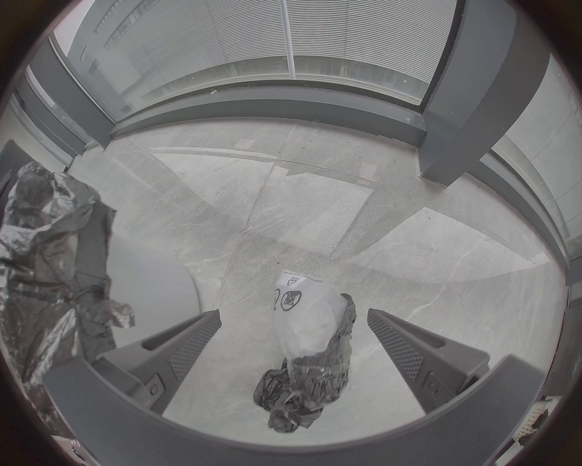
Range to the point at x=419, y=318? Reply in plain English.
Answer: The image puts the point at x=419, y=318 at a depth of 0.167 m.
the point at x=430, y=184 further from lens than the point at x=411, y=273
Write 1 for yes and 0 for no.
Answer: 1
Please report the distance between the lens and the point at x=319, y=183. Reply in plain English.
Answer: In camera coordinates, the point at x=319, y=183 has a depth of 0.243 m.
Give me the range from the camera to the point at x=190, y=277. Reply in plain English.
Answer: From the lens, the point at x=190, y=277 is about 0.219 m away.
